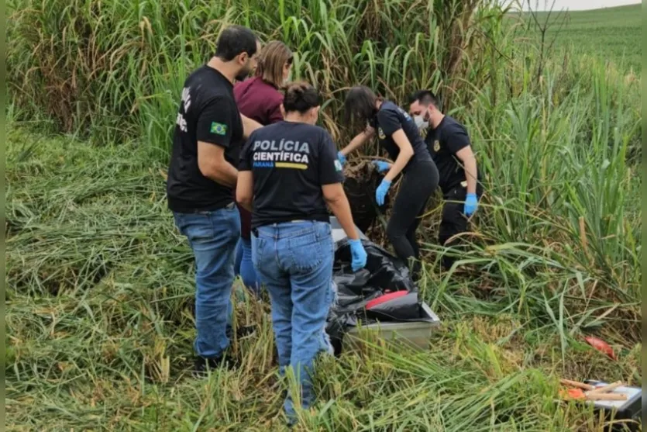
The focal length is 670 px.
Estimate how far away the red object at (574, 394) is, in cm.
273.0
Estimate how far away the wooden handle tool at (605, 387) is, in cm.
279.9
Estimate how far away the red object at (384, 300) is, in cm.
333.0
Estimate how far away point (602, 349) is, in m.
3.342
